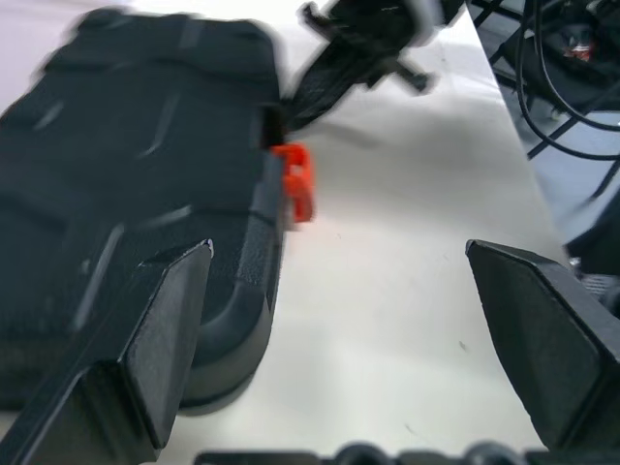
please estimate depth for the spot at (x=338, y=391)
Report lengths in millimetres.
167

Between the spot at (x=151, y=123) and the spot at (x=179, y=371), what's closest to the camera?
spot at (x=179, y=371)

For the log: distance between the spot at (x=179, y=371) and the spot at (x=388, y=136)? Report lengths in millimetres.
243

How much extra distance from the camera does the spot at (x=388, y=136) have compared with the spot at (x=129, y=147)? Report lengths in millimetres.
97

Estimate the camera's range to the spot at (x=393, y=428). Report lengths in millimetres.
162

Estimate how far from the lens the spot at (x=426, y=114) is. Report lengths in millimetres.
311

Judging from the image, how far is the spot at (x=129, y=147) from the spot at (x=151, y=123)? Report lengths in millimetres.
21

